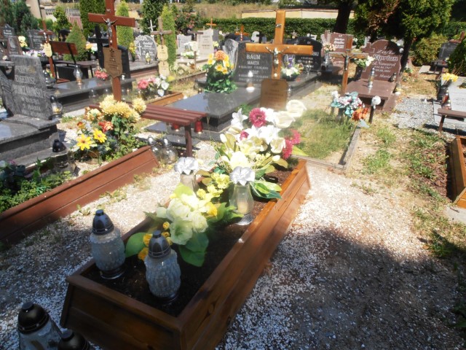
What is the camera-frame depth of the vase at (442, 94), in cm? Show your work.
Opposite edges: (444, 86), (439, 101)
True size across the line of sight ≈ 28.4 cm
Size in the image = √((444 − 439)² + (101 − 86)²) = 16 px
Focal length ≈ 320 px
Depth = focal length × true size / size in the image = 320 × 28.4 / 16 = 568.0 cm
